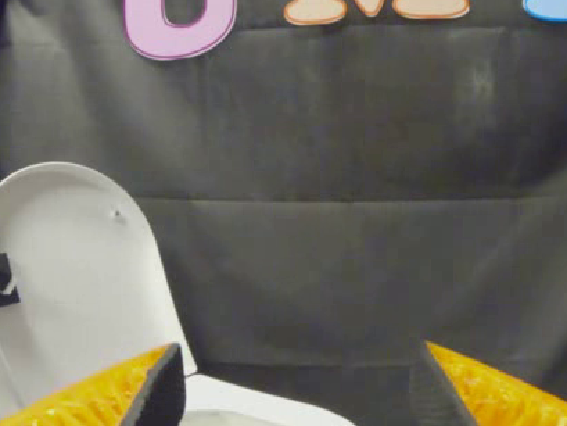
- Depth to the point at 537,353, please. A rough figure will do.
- Roughly 791 millimeters.
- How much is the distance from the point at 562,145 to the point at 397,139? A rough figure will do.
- Roughly 328 millimeters.
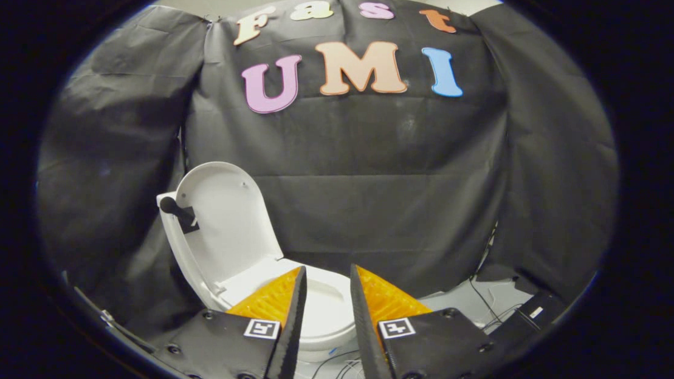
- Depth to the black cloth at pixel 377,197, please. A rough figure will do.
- Roughly 796 millimeters.
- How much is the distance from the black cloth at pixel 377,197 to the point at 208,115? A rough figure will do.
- Roughly 901 millimeters.
